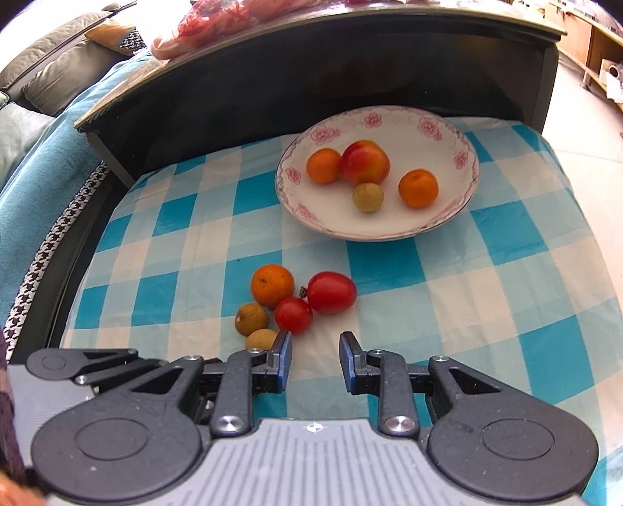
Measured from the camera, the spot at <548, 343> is 14.8 centimeters away.
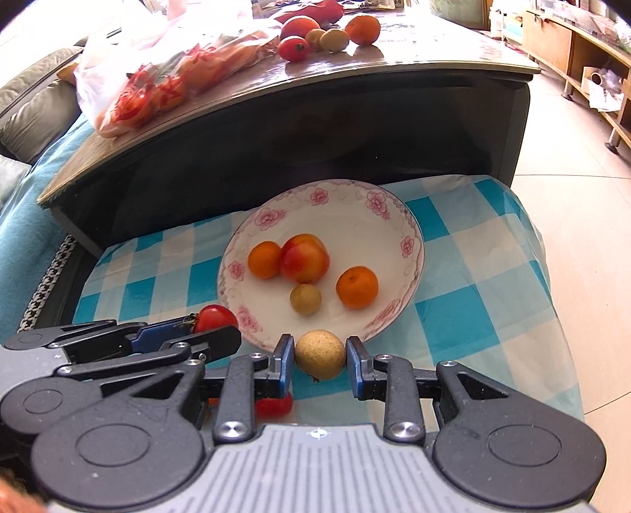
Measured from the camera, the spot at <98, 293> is 34.2 centimeters away.
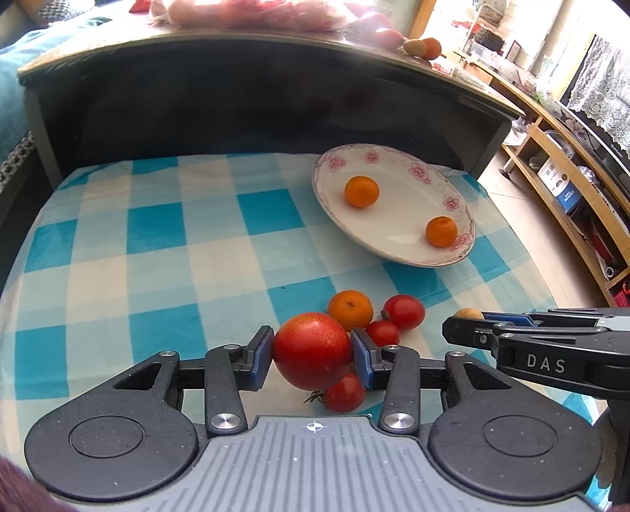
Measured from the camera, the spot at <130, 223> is 23.2 centimeters away.
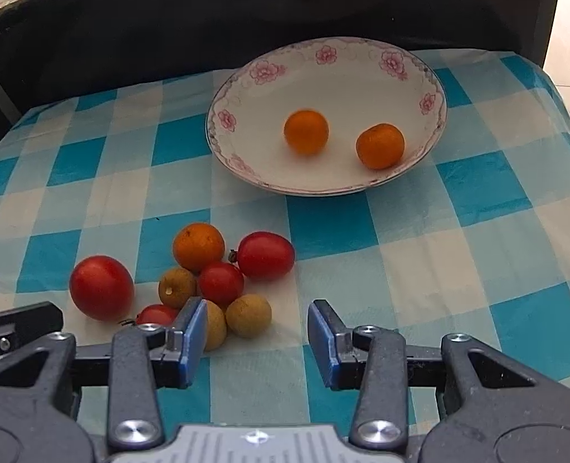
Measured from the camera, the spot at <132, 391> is 6.7 centimeters away.
